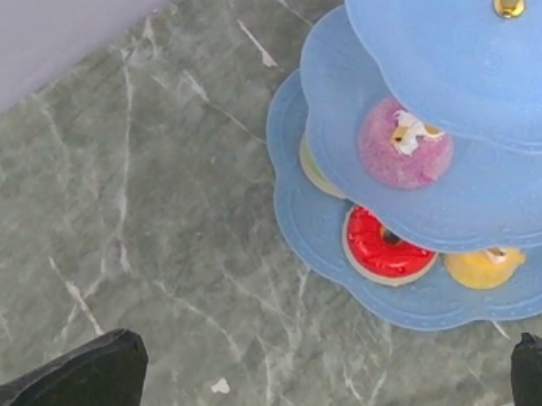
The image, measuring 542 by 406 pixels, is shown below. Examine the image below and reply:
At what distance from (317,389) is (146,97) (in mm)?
259

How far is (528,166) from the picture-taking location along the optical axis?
39.1 cm

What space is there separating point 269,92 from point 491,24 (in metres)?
0.247

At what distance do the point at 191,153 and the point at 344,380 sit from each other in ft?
0.671

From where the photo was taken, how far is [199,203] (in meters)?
0.514

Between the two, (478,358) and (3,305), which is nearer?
(478,358)

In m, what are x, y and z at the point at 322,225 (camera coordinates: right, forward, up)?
(0.038, 0.488, -0.017)

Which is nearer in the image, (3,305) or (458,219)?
(458,219)

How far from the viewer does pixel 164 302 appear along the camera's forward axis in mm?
493

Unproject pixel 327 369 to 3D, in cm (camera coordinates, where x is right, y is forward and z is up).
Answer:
(4.0, 46.8, -11.8)

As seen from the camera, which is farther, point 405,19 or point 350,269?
point 350,269

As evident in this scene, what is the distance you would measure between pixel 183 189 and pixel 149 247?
0.164 feet

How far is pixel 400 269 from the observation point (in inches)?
17.93

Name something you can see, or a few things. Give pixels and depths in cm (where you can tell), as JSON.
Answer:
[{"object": "red doughnut", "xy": [381, 244]}, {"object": "pink cake", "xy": [405, 142], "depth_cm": 36.7}, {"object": "yellow cake", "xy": [481, 266]}, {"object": "light-blue three-tier stand", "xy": [505, 42], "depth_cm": 30.8}]

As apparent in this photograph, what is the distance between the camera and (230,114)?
53.3 centimetres

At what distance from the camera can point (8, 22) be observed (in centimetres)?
49.5

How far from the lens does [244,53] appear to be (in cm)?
54.8

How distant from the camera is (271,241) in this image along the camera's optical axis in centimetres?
50.0
